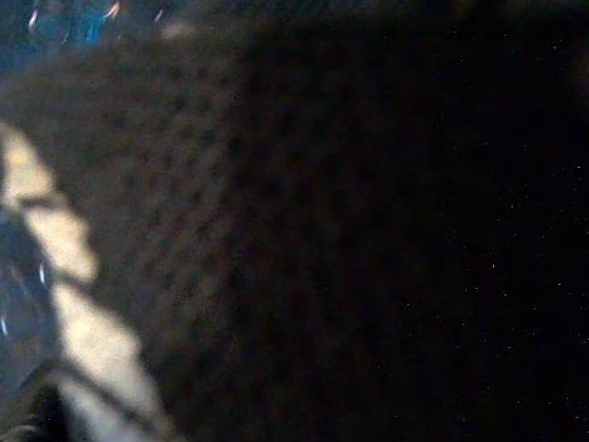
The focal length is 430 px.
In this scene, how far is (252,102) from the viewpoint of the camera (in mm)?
52

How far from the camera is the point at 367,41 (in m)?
0.049

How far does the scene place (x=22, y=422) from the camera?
6.6cm

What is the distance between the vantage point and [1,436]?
6.3 cm

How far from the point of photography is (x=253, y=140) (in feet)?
0.171
